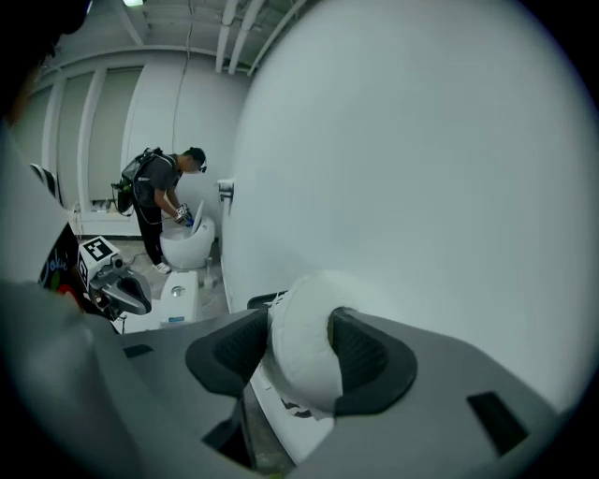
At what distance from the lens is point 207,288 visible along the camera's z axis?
1.359m

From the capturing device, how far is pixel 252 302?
0.204 m

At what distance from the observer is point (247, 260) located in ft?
1.919

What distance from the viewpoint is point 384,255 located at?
0.448 feet

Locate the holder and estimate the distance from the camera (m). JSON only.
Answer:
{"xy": [265, 300], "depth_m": 0.208}

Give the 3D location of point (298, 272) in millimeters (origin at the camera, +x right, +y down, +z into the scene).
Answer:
(-5, 66, 268)

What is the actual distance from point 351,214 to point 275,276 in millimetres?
250

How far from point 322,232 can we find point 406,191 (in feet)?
0.418

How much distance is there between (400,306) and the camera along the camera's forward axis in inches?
4.62

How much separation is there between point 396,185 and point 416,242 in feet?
0.200

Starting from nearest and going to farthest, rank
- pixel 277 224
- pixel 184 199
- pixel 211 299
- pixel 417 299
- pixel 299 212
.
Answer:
pixel 417 299 < pixel 299 212 < pixel 277 224 < pixel 211 299 < pixel 184 199

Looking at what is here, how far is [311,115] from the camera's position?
0.791 feet

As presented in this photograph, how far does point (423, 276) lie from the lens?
102 millimetres

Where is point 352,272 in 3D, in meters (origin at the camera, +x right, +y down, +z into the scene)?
(0.065, 0.043, 0.169)

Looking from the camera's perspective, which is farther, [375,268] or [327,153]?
[327,153]

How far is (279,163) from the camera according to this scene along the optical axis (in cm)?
35.2

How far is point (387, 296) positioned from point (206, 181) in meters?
2.123

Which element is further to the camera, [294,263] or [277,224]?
[277,224]
